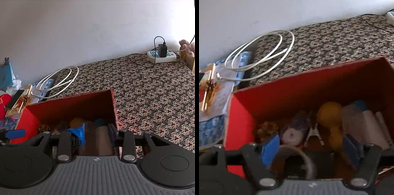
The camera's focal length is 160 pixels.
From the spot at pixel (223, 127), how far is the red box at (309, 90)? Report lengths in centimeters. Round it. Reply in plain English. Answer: approx 28 centimetres
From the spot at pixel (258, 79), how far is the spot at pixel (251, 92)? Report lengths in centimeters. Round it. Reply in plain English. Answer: approx 20 centimetres
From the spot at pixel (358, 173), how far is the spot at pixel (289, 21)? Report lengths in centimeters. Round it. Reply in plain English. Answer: approx 64 centimetres
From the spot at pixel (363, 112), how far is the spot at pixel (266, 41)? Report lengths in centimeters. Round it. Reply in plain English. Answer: approx 48 centimetres
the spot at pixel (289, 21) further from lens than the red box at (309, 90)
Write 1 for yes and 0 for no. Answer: 1
